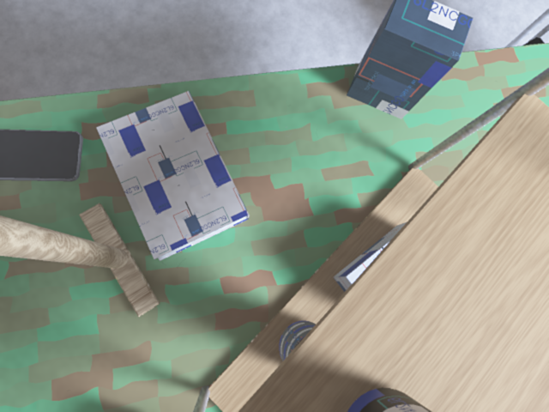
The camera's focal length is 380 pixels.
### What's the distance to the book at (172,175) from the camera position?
Approx. 51 cm

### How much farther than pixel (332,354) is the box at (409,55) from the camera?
Approx. 18 cm

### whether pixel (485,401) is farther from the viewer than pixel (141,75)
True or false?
False

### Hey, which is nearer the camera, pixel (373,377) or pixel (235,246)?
Pixel (373,377)

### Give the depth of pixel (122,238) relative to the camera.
Approx. 52 cm

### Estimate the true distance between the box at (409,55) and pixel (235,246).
Approx. 33 cm

